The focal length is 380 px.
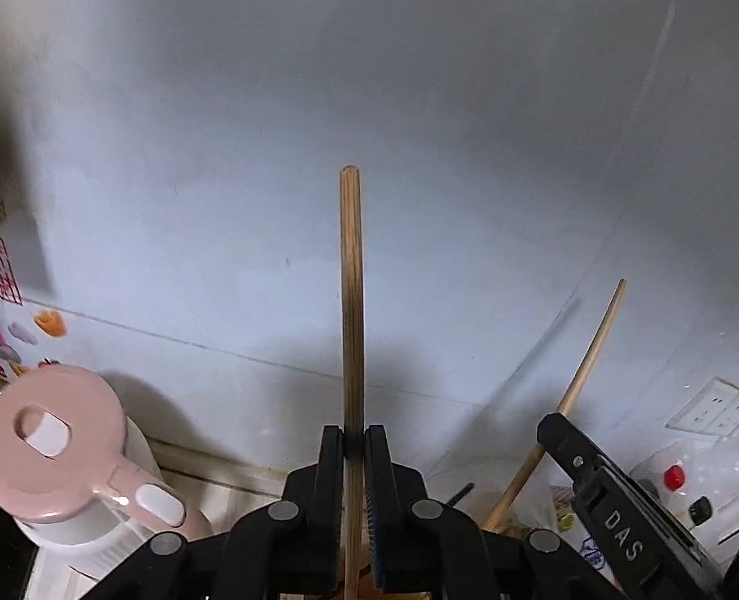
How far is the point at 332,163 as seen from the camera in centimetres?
19.1

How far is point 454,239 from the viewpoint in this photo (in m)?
0.216

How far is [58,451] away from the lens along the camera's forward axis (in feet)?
0.549

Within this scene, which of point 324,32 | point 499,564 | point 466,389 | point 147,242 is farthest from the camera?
point 466,389

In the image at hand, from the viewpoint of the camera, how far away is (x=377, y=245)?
22.1 centimetres

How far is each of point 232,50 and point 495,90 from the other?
131 mm

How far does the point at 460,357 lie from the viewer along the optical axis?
10.83 inches

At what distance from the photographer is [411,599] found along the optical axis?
19.3 cm

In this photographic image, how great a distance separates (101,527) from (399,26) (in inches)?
13.62

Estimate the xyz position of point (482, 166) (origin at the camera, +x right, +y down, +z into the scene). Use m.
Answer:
(0.061, -0.072, 0.188)

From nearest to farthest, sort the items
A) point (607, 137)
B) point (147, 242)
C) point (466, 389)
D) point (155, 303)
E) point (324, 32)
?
point (324, 32), point (607, 137), point (147, 242), point (155, 303), point (466, 389)

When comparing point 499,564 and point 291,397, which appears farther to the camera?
point 291,397

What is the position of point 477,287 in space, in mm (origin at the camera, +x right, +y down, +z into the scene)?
(69, -8, 236)

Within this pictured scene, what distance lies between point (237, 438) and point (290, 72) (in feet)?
1.116

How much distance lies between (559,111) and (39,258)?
0.377 m

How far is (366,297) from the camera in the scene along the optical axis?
243mm

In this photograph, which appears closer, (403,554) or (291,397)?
(403,554)

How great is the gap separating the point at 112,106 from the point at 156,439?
14.53 inches

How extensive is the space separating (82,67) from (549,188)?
280 mm

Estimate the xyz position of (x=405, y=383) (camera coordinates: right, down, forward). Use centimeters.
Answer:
(2.9, 6.6, 29.5)

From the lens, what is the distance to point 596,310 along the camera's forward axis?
9.58 inches

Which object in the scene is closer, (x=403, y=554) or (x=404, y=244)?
(x=403, y=554)

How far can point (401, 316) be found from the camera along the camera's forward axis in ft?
0.829
